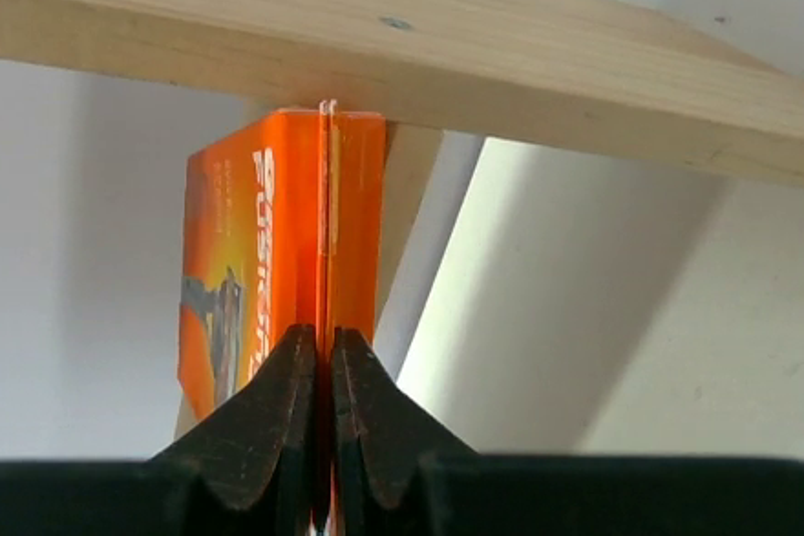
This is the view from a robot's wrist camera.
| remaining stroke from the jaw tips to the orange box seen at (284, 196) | 1.8 centimeters. |
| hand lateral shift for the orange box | 0.6 centimeters left. |
